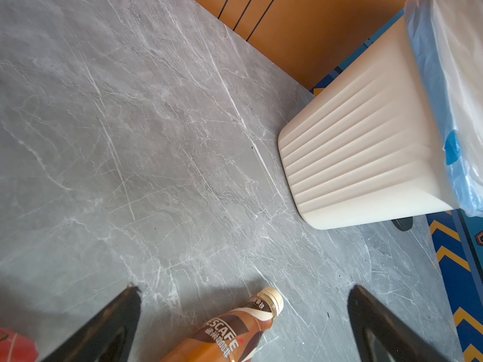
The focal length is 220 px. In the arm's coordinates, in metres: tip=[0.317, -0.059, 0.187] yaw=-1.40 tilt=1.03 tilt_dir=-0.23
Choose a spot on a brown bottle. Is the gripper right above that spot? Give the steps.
Brown bottle: pixel (219, 348)
Going straight down, the gripper lands at: (150, 293)
Error right in the picture ≈ 0.055 m
Error up in the picture ≈ -0.042 m
Picture right, in the arm's axes = (cos(yaw), sin(yaw)) = (cos(-1.40), sin(-1.40)) = (0.170, -0.985)
Picture up, in the arm's axes = (-sin(yaw), cos(yaw)) = (0.985, 0.170)
Move = error right × picture right + error up × picture up = 0.055 × (0.170, -0.985) + (-0.042) × (0.985, 0.170) = (-0.032, -0.061) m
New position = tip + move = (0.317, -0.059) + (-0.032, -0.061) = (0.285, -0.120) m
Distance to move = √((-0.032)² + (-0.061)²) = 0.069 m
Lined up (within 0.02 m)? 0.069 ≥ 0.02, so no
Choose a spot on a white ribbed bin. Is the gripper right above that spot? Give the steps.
White ribbed bin: pixel (361, 151)
Going straight down, the gripper lands at: (150, 293)
Error right in the picture ≈ 0.196 m
Error up in the picture ≈ 0.149 m
Picture right, in the arm's axes = (cos(yaw), sin(yaw)) = (cos(-1.40), sin(-1.40)) = (0.170, -0.985)
Picture up, in the arm's axes = (-sin(yaw), cos(yaw)) = (0.985, 0.170)
Move = error right × picture right + error up × picture up = 0.196 × (0.170, -0.985) + 0.149 × (0.985, 0.170) = (0.180, -0.168) m
New position = tip + move = (0.317, -0.059) + (0.180, -0.168) = (0.497, -0.227) m
Distance to move = √(0.180² + (-0.168)²) = 0.246 m
Lined up (within 0.02 m)? 0.246 ≥ 0.02, so no
